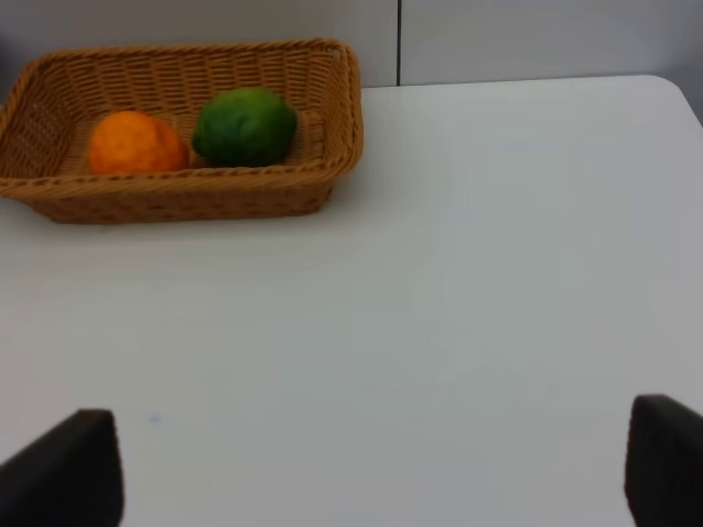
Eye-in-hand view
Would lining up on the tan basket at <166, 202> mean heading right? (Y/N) N
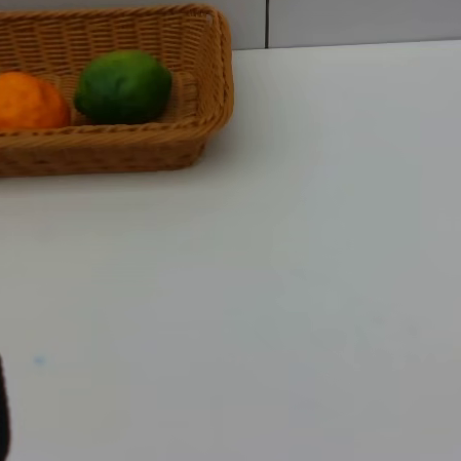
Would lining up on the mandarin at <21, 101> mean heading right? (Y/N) N
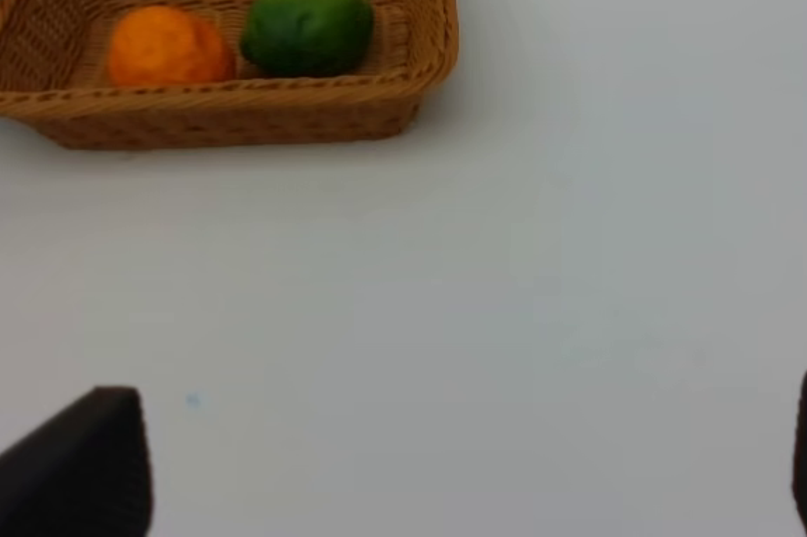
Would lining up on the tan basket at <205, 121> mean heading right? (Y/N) N
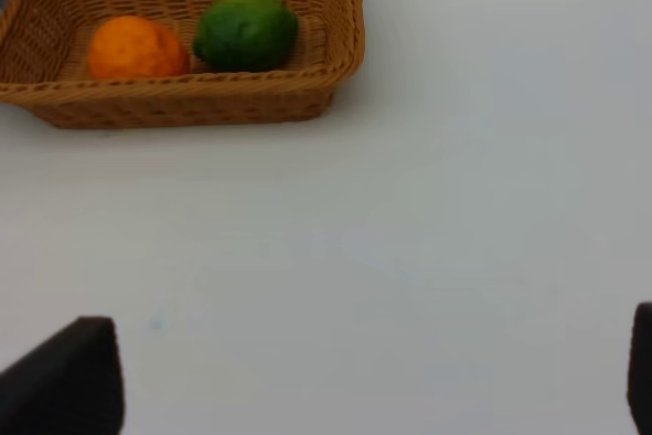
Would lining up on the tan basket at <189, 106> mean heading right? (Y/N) N
